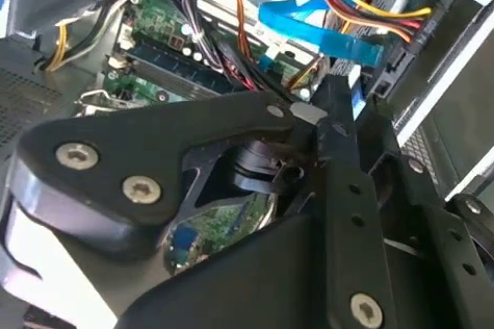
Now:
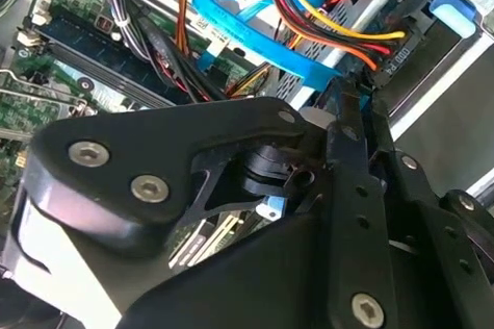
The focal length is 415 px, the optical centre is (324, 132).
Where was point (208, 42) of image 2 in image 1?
[265, 47]
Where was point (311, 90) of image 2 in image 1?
[360, 66]
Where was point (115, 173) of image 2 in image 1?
on the gripper
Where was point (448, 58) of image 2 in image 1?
[473, 25]
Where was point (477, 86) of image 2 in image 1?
out of view
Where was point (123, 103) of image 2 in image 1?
hidden
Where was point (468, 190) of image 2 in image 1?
out of view
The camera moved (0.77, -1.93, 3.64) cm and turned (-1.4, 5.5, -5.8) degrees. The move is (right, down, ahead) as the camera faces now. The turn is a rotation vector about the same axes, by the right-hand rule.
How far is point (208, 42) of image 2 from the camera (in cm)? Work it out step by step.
Same point in image 1: (265, 47)
Lens distortion: small
Corrected for the turn = (265, 47) rotated by (1.4, -5.5, 5.8) degrees = (233, 27)
Disparity in x = 233 - 208 = 25 px
Pixels from centre = 233 - 324 = -91 px
Depth = (focal length * move right - pixels from centre * move ahead) / disparity = (415 * 0.77 - (-91) * 3.64) / 25 = (319.55 - (-331.24)) / 25 = 650.79 / 25 = 26.0 cm
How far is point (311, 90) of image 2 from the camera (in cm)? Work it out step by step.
Same point in image 1: (360, 66)
Lens distortion: small
Corrected for the turn = (360, 66) rotated by (1.4, -5.5, 5.8) degrees = (327, 58)
Disparity in y = 58 - 90 = -32 px
Pixels from centre = 58 - 132 = -74 px
Depth = (focal length * move down - pixels from centre * move ahead) / disparity = (415 * (-1.93) - (-74) * 3.64) / (-32) = (-800.95 - (-269.36)) / (-32) = -531.59 / (-32) = 16.6 cm
